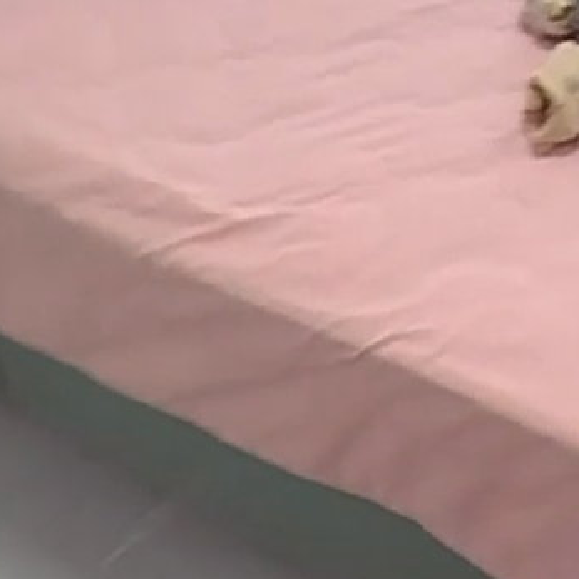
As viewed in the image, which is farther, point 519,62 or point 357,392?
point 519,62

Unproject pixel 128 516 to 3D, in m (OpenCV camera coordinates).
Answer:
(-0.188, 0.266, 1.419)

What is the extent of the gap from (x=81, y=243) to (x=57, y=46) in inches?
8.15

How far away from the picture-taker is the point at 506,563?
98.9 cm

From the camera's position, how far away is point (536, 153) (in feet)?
3.350

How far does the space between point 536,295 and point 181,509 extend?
626 mm

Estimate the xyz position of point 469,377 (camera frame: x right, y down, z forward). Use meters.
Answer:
(0.140, 0.068, 0.878)

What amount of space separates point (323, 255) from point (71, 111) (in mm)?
303

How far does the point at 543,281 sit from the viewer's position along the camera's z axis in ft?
3.014

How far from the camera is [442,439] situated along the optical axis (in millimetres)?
925

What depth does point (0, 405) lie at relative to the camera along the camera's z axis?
152.1cm

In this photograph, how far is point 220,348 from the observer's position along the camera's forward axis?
1034mm

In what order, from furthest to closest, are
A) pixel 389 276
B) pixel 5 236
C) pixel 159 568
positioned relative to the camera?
pixel 159 568
pixel 5 236
pixel 389 276

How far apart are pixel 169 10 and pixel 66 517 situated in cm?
65.2

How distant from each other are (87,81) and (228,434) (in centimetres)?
36.9

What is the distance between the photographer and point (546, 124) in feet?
3.322

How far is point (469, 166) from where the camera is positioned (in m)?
1.005

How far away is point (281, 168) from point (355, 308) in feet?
0.561

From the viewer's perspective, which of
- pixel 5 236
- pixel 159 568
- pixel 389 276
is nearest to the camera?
pixel 389 276

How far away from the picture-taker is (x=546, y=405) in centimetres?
85.4

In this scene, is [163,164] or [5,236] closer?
[163,164]

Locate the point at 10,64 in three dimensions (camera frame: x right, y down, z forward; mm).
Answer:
(-275, -225, 1152)

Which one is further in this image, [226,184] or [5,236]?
[5,236]
